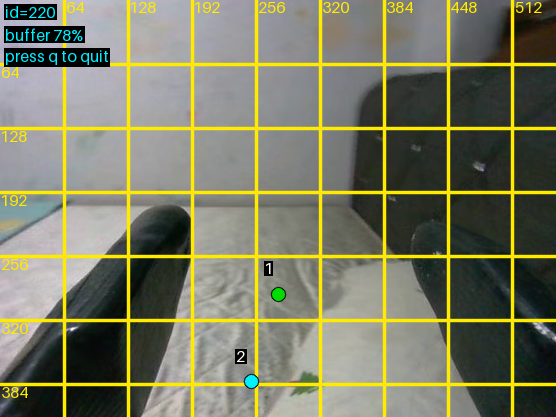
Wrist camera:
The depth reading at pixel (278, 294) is 88 centimeters.
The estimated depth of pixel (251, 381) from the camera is 62 centimeters.
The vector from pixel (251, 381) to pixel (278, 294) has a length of 28 centimeters.
